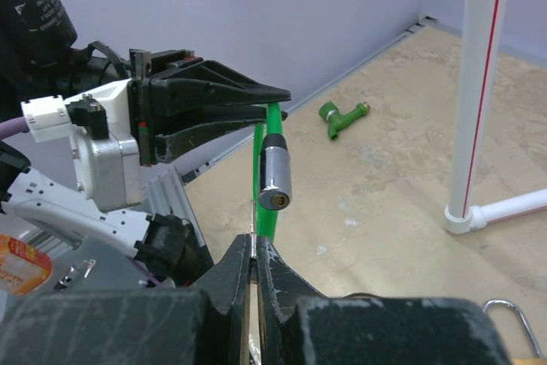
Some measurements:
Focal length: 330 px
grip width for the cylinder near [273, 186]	1.9 centimeters
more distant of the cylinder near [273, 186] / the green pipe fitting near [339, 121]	The green pipe fitting
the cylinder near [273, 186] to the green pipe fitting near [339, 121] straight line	52.3 centimeters
